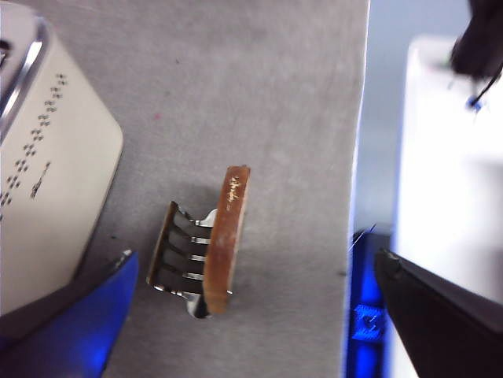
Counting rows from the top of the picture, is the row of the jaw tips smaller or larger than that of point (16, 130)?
larger

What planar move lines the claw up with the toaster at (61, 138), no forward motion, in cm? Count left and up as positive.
+16.9, +0.5

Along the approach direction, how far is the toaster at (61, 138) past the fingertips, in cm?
19.1

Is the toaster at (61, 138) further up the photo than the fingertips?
yes

